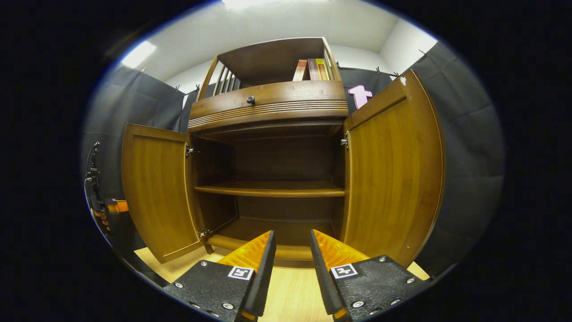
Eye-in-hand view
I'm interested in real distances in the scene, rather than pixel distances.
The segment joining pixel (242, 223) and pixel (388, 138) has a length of 852 mm.
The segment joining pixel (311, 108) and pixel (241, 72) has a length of 797 mm.
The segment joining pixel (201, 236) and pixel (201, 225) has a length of 59 mm.
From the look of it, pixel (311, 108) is 390 mm from the camera.
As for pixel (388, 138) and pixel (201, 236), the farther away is pixel (201, 236).
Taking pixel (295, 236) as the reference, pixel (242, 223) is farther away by 132 mm.
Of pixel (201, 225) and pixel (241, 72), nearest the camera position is pixel (201, 225).
